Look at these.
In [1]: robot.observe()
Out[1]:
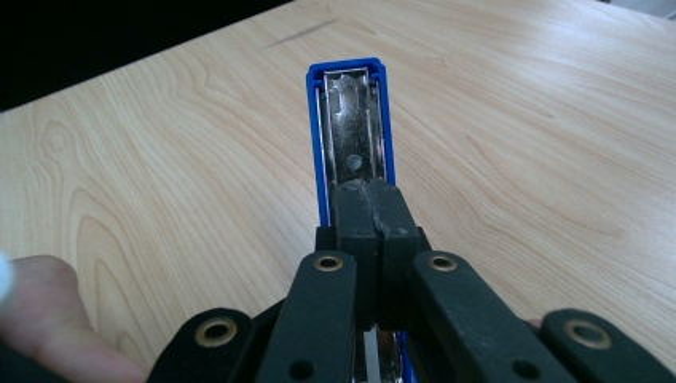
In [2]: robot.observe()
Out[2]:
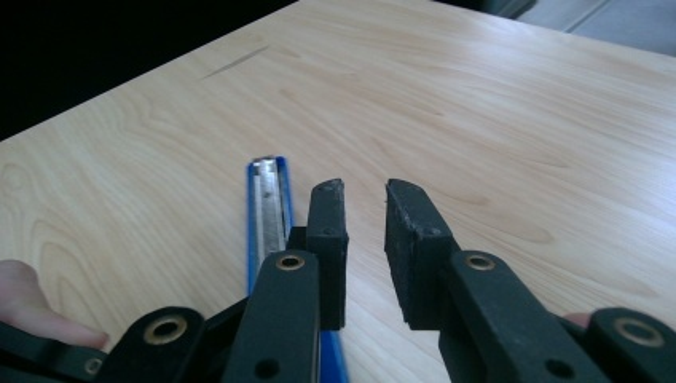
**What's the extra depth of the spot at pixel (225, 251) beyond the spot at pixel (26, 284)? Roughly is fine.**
9 centimeters.

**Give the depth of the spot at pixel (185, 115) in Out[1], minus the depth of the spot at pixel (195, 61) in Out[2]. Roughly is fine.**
-13 centimeters.

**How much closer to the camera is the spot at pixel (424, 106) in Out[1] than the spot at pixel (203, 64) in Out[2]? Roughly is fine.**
13 centimeters.

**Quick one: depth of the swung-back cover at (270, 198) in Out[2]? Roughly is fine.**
19 centimeters.

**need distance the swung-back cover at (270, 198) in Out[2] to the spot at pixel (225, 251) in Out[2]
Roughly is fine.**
5 centimeters.

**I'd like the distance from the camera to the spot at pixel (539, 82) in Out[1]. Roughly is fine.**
26 centimeters.

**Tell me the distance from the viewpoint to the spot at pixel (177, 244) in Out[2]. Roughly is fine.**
23 centimeters.

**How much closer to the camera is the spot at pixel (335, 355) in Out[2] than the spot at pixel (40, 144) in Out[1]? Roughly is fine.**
10 centimeters.

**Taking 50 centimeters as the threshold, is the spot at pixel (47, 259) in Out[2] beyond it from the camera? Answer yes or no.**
No.

